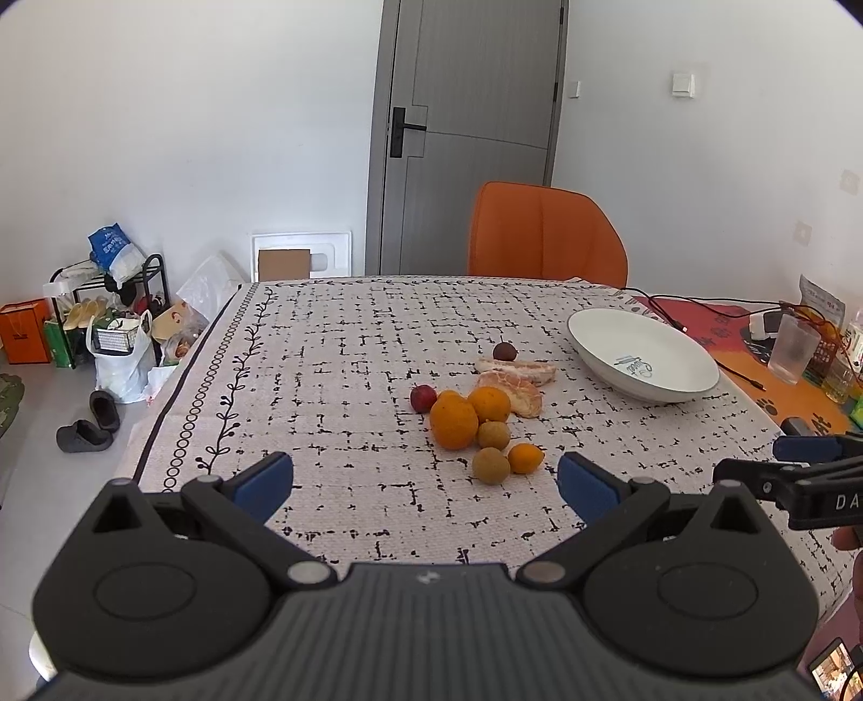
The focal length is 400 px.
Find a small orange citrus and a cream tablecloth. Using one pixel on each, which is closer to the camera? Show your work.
Small orange citrus: pixel (525, 458), depth ≈ 29.4 cm
Cream tablecloth: pixel (335, 377), depth ≈ 38.7 cm
Comparison: 29.4 < 38.7
Closer: small orange citrus
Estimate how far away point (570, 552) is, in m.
0.064
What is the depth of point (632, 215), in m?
1.287
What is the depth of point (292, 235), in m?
1.696
